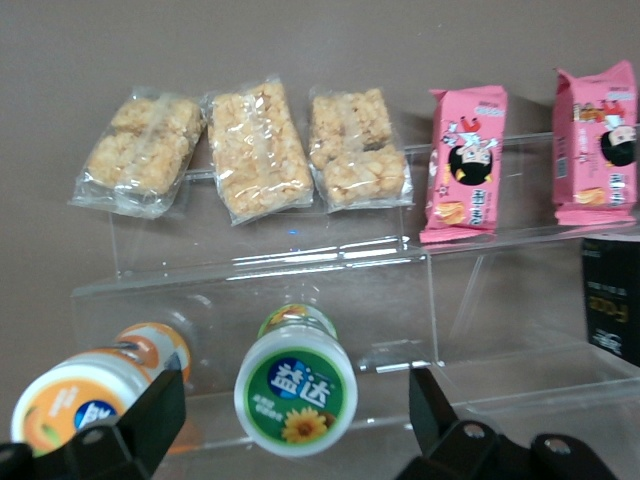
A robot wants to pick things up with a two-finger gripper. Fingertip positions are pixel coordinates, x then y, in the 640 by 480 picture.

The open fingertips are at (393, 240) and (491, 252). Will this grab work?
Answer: No

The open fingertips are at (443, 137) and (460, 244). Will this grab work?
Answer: No

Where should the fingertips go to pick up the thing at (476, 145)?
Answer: [[400, 173], [504, 168]]

